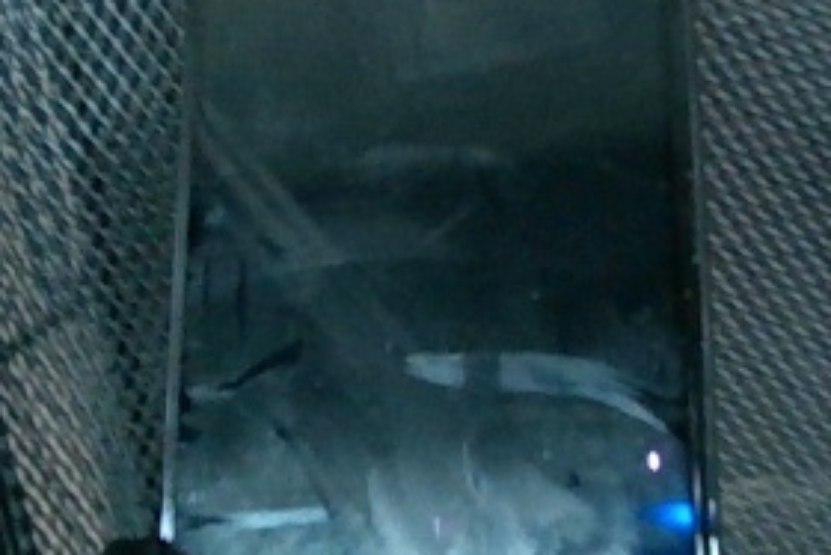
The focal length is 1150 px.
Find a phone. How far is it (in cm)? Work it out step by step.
Position in the image: (440, 384)
Opposite edges: (175, 381), (705, 354)
Span in pixels = √((705 - 175)² + (381 - 354)²) = 531 px
Actual span ≈ 6.8 cm
Depth = focal length · actual span / span in pixels = 1150 · 6.8 / 531 = 14.7 cm
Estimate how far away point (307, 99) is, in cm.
15.5
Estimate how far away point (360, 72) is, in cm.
15.5
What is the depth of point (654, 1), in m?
0.152
